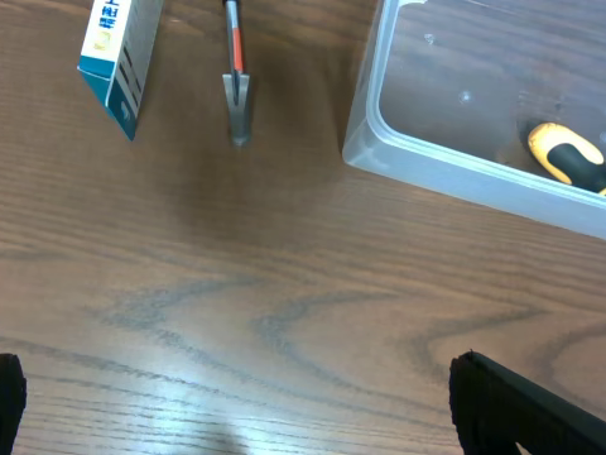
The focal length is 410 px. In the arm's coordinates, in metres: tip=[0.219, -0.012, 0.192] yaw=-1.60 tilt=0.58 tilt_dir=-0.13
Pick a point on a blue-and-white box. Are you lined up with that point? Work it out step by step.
Blue-and-white box: pixel (124, 19)
Going straight down, the gripper lands at: (228, 308)
Offset right in the image: about -0.065 m
Offset up in the image: about 0.170 m
Image right, in the arm's axes = (cos(yaw), sin(yaw)) = (cos(-1.60), sin(-1.60)) = (-0.029, -1.000)
Image up, in the arm's axes = (-sin(yaw), cos(yaw)) = (1.000, -0.029)
Move = offset right * image right + offset up * image up = -0.065 * (-0.029, -1.000) + 0.170 * (1.000, -0.029) = (0.172, 0.060) m
Target = tip + move = (0.219, -0.012) + (0.172, 0.060) = (0.391, 0.048) m
Length of the move = sqrt(0.172^2 + 0.060^2) = 0.182 m
Lined up (within 0.02 m)? 0.182 >= 0.02, so no
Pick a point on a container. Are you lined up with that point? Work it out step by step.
Container: pixel (482, 68)
Going straight down, the gripper lands at: (228, 308)
Offset right in the image: about 0.201 m
Offset up in the image: about 0.191 m
Image right, in the arm's axes = (cos(yaw), sin(yaw)) = (cos(-1.60), sin(-1.60)) = (-0.029, -1.000)
Image up, in the arm's axes = (-sin(yaw), cos(yaw)) = (1.000, -0.029)
Move = offset right * image right + offset up * image up = 0.201 * (-0.029, -1.000) + 0.191 * (1.000, -0.029) = (0.185, -0.207) m
Target = tip + move = (0.219, -0.012) + (0.185, -0.207) = (0.404, -0.219) m
Length of the move = sqrt(0.185^2 + (-0.207)^2) = 0.278 m
Lined up (within 0.02 m)? 0.278 >= 0.02, so no
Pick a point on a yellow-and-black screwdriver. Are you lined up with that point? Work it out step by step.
Yellow-and-black screwdriver: pixel (570, 157)
Going straight down, the gripper lands at: (228, 308)
Offset right in the image: about 0.245 m
Offset up in the image: about 0.112 m
Image right, in the arm's axes = (cos(yaw), sin(yaw)) = (cos(-1.60), sin(-1.60)) = (-0.029, -1.000)
Image up, in the arm's axes = (-sin(yaw), cos(yaw)) = (1.000, -0.029)
Move = offset right * image right + offset up * image up = 0.245 * (-0.029, -1.000) + 0.112 * (1.000, -0.029) = (0.105, -0.248) m
Target = tip + move = (0.219, -0.012) + (0.105, -0.248) = (0.324, -0.260) m
Length of the move = sqrt(0.105^2 + (-0.248)^2) = 0.269 m
Lined up (within 0.02 m)? 0.269 >= 0.02, so no
